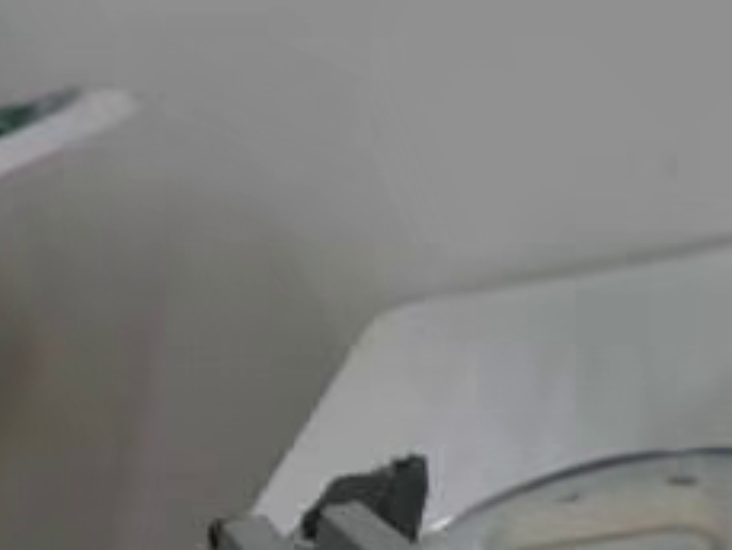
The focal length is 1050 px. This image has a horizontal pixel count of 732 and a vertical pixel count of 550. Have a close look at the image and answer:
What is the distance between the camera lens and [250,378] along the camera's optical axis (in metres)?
0.892

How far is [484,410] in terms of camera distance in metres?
0.604

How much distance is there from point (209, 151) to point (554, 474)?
1.395 ft

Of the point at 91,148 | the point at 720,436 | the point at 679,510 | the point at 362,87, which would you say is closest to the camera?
the point at 679,510

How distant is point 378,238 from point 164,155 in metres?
0.174

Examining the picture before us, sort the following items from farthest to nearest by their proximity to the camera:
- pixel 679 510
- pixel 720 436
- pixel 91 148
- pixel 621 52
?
pixel 91 148 > pixel 621 52 > pixel 720 436 > pixel 679 510

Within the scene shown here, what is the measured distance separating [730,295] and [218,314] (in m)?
0.415

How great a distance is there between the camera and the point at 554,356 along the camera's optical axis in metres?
0.646

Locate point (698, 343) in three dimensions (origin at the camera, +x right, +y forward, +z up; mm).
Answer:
(196, 600, -41)

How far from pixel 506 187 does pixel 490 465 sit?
0.926 ft

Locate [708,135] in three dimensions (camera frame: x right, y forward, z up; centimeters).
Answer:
(24.3, 71.7, 9.9)

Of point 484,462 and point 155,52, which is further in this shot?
point 155,52

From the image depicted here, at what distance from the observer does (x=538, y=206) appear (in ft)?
2.533

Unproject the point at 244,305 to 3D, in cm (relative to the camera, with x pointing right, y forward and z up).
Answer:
(-9.1, 87.0, -2.3)

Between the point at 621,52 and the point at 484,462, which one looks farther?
the point at 621,52

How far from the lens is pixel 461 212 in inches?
31.15

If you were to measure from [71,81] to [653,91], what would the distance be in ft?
1.429

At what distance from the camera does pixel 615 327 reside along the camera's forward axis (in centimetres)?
66.0

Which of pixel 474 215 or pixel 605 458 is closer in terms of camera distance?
pixel 605 458

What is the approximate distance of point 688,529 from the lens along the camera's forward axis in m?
0.342

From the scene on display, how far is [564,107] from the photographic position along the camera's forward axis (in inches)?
29.13

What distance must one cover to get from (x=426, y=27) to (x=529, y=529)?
46.2 centimetres

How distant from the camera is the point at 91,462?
965 millimetres
